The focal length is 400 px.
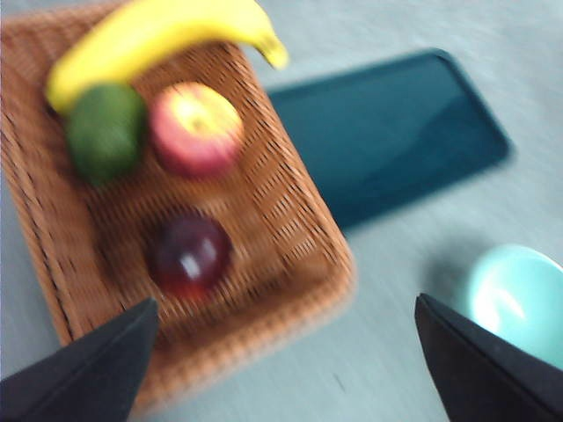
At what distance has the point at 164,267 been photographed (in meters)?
0.27

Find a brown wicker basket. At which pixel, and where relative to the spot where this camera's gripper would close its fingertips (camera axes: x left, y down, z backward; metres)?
(265, 202), offset (0.021, -0.037, -0.221)

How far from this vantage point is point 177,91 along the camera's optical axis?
0.985 feet

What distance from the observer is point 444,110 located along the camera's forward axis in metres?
0.46

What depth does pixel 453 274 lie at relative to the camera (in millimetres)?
387

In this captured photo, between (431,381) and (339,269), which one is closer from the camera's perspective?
(339,269)

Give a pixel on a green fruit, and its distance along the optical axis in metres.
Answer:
[106, 132], 0.291 metres

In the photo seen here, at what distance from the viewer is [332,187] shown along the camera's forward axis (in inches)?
15.28

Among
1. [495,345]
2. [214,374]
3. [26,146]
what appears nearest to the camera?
[495,345]

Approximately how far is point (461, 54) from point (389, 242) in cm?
28.8

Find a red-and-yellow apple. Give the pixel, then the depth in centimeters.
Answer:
(195, 127), 29.4 centimeters

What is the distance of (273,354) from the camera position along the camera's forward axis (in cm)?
32.2

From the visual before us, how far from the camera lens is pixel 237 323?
285 mm

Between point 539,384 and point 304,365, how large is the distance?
0.27 metres

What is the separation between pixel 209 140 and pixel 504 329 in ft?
1.04

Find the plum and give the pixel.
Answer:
(189, 257)

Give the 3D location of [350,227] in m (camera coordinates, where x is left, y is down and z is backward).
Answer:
(-0.059, 0.015, -0.377)

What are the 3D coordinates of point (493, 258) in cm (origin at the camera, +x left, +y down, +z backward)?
(-19.3, 4.5, -37.7)

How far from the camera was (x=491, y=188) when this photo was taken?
43.9cm

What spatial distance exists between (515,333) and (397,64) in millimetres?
315

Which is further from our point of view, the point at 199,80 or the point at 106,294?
the point at 199,80

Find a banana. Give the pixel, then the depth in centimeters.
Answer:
[150,36], 31.6 centimeters
